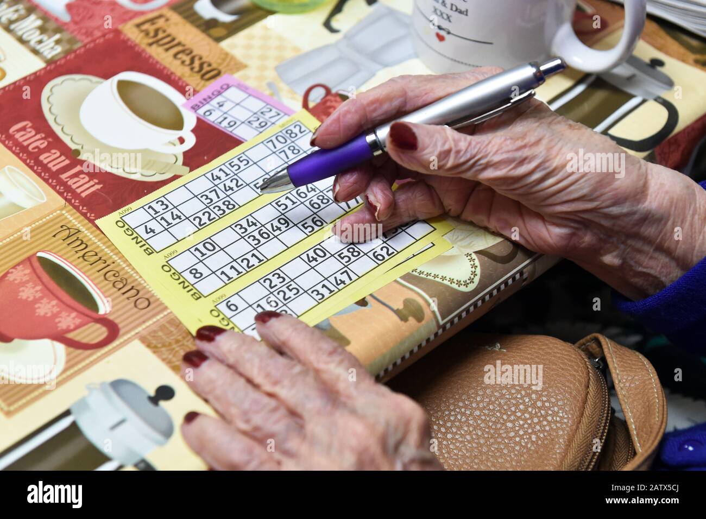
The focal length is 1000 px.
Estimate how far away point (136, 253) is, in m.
0.44
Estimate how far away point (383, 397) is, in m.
0.40
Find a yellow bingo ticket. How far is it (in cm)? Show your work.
Pixel: (256, 240)
Endpoints: (106, 234), (442, 240)
Span in pixels = sqrt((442 - 106)**2 + (240 - 234)**2) = 336 px
True span ~ 14.9 cm
Distance = focal length * true span / span in pixels = 1000 * 14.9 / 336 = 44.3 cm
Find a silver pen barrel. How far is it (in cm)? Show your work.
Pixel: (477, 97)
Endpoints: (371, 138), (564, 63)
Span in pixels = sqrt((564 - 371)**2 + (138 - 63)**2) = 207 px
True span ~ 8.9 cm
Distance = focal length * true span / span in pixels = 1000 * 8.9 / 207 = 43.0 cm
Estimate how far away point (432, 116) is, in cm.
43.1
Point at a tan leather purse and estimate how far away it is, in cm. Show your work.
Pixel: (537, 405)
Endpoints: (389, 384), (664, 413)
Span in pixels = sqrt((664 - 389)**2 + (413 - 384)**2) = 277 px
True span ~ 12.6 cm
Distance = focal length * true span / span in pixels = 1000 * 12.6 / 277 = 45.5 cm
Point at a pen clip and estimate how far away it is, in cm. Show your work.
Pixel: (492, 112)
Endpoints: (449, 127), (534, 94)
Span in pixels = sqrt((534 - 449)**2 + (127 - 94)**2) = 91 px
True span ~ 4.0 cm
Distance = focal length * true span / span in pixels = 1000 * 4.0 / 91 = 44.0 cm
